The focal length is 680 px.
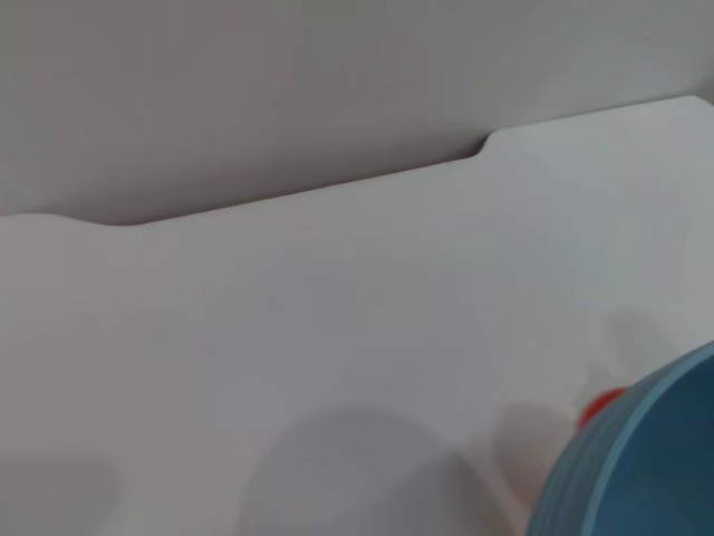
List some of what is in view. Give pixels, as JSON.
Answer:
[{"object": "orange", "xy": [601, 403]}]

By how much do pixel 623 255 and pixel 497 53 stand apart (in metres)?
0.190

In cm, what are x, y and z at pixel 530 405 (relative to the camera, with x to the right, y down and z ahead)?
(11.0, 8.2, 41.5)

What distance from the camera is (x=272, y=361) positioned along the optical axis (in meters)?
0.372

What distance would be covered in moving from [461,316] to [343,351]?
0.093 m

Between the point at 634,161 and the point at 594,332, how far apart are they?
0.825 feet

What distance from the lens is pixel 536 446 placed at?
1.301 feet

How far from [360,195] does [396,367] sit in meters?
0.144

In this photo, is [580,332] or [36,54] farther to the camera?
[580,332]

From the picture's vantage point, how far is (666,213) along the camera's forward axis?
2.016 feet

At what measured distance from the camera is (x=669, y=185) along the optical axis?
0.648 meters

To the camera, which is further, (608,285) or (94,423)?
(608,285)

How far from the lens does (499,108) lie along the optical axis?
0.576 metres

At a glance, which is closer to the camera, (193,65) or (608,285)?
(193,65)

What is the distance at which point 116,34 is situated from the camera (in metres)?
0.336

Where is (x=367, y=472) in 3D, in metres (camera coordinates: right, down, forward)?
(0.009, 0.103, 0.348)

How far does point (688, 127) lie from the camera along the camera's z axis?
2.445 feet

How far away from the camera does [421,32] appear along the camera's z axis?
1.459 feet
